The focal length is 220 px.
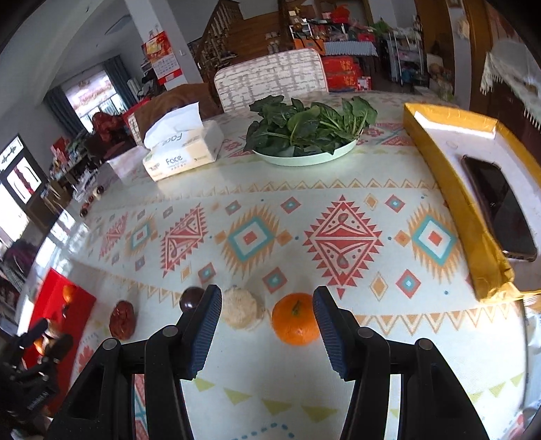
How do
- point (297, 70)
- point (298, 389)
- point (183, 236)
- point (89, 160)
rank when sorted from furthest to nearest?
point (89, 160)
point (297, 70)
point (183, 236)
point (298, 389)

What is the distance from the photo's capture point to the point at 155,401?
0.036m

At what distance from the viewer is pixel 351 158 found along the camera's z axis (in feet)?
0.856

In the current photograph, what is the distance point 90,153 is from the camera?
240.5 centimetres

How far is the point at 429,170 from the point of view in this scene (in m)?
0.211

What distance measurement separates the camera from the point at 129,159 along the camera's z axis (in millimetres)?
597

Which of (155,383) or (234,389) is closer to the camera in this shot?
(155,383)

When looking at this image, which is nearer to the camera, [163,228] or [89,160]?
[163,228]

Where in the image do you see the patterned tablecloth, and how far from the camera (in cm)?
(339, 210), 20.9 cm

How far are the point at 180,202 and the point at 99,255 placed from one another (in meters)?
0.187

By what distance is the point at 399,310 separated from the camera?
0.129 metres

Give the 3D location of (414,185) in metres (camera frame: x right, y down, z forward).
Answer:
(0.165, -0.042, 0.203)

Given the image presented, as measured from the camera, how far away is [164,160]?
0.338 metres

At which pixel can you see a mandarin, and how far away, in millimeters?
(296, 319), 121 millimeters

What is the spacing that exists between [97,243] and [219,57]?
12.332 ft

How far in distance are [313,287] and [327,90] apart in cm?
74.7

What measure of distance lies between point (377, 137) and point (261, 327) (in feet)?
0.982

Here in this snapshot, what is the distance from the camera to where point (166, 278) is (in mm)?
210

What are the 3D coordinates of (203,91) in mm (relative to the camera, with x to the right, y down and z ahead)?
(-264, -522, 720)
